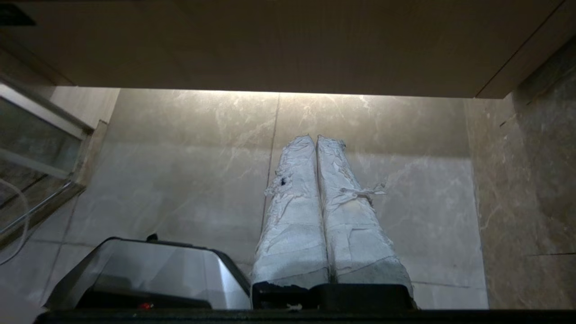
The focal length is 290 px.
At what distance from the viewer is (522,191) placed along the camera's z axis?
58.5 cm

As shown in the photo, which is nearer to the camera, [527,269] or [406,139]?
[527,269]

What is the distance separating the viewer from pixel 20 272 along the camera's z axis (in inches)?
31.97

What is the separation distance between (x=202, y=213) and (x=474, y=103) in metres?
0.815

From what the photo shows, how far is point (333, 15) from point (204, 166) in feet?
1.882

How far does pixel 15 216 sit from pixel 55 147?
0.783 feet

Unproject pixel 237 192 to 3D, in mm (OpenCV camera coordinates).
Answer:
(-145, 87, 831)

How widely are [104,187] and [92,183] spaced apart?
4.5cm

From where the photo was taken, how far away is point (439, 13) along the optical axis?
0.450 meters

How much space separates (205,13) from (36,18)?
33.7 centimetres

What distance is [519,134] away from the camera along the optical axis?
59.7cm

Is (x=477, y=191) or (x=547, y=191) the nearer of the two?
(x=547, y=191)

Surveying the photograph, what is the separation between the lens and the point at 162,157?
0.899m

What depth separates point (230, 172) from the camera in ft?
2.811

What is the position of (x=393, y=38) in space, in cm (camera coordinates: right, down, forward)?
(18.4, -21.6, 50.6)

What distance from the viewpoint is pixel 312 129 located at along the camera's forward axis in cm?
87.6

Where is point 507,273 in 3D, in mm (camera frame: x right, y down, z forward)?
(473, 243, 620)

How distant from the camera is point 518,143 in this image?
60.3cm

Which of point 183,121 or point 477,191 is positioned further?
point 183,121

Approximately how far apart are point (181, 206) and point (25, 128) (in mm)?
432

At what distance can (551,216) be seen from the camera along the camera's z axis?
50.6 cm

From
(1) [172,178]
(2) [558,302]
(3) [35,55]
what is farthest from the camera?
(1) [172,178]

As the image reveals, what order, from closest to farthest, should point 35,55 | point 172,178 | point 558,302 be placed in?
point 558,302 < point 35,55 < point 172,178
